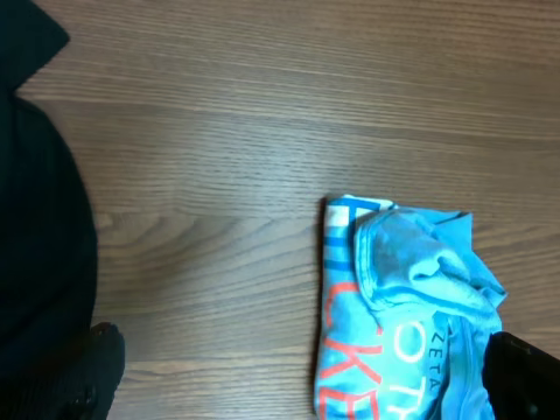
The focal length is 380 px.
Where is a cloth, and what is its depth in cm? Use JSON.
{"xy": [415, 293], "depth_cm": 31.2}
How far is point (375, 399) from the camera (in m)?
0.33
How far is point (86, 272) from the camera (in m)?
0.29
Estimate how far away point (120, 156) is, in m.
0.30
